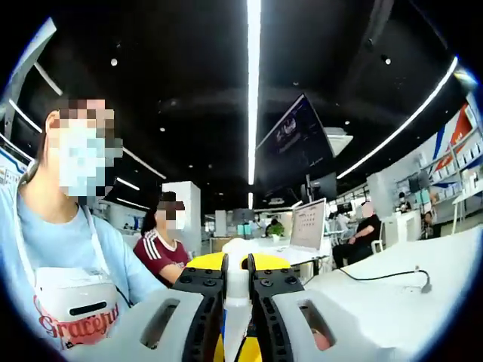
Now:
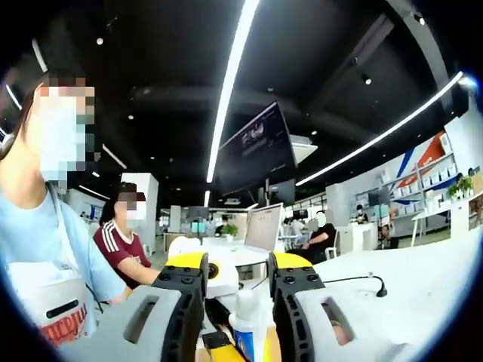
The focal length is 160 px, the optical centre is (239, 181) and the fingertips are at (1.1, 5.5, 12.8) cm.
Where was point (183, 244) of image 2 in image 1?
[232, 248]
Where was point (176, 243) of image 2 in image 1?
[227, 247]
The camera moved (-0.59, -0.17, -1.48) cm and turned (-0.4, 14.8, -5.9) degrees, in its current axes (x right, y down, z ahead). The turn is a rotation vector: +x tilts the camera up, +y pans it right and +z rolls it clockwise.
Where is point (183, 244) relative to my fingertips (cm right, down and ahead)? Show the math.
In image 1: (232, 248)
Lens distortion: too large to triangulate
Estimated depth ≈ 18.3 cm
Right of the camera ≈ -7.2 cm
Down from the camera ≈ 8.1 cm
Offset = (right, down, depth) − fingertips = (-7.2, 8.1, 18.3) − (1.1, 5.5, 12.8) = (-8.3, 2.6, 5.5) cm
Between the fingers? no
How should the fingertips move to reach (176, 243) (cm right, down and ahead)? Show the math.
In image 1: (227, 247)
Lens distortion: too large to triangulate
Estimated depth ≈ 18.3 cm
Right of the camera ≈ -8.0 cm
Down from the camera ≈ 8.0 cm
Offset = (right, down, depth) − fingertips = (-8.0, 8.0, 18.3) − (1.1, 5.5, 12.8) = (-9.1, 2.5, 5.5) cm
Between the fingers? no
